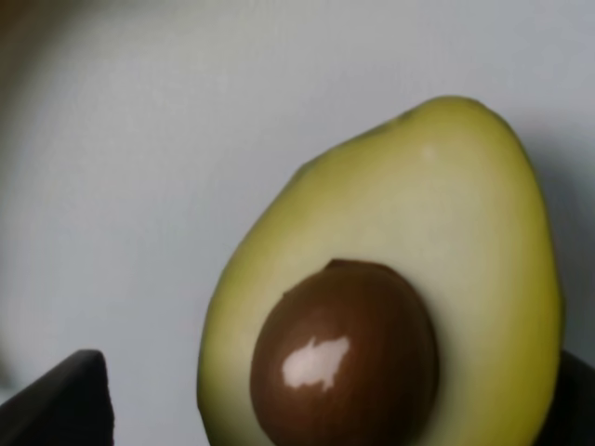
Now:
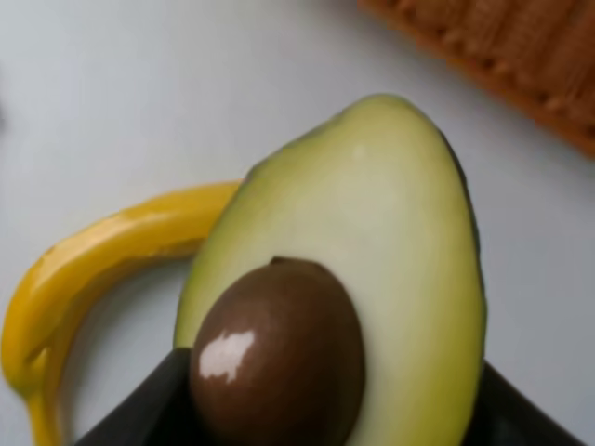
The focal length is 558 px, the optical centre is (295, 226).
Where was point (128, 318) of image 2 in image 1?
[44, 141]
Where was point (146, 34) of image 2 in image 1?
out of view
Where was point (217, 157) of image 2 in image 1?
out of view
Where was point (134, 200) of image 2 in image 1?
out of view
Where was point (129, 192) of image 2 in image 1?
out of view
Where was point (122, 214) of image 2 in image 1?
out of view
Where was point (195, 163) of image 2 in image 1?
out of view
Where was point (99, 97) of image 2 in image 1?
out of view
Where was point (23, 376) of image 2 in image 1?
out of view
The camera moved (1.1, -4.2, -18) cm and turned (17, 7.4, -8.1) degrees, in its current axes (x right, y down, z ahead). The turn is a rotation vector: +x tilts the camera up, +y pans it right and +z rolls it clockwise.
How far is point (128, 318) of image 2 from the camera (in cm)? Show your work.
In image 1: (44, 141)
Lens distortion: small
With the camera's turn undone = (44, 141) rotated by (-17, -7.4, 8.1) degrees = (-42, 265)
Parallax in x = -42 - 128 = -170 px
Pixels from centre = -42 - 295 = -337 px
Depth = (focal length * move right - pixels from centre * move ahead) / parallax = (558 * 1.1 - (-337) * (-18)) / (-170) = (613.8 - 6066) / (-170) = -5452.2 / (-170) = 32.1 cm
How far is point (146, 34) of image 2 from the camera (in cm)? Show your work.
In image 1: out of view, so can't triangulate
Depth by eye: about 33.0 cm
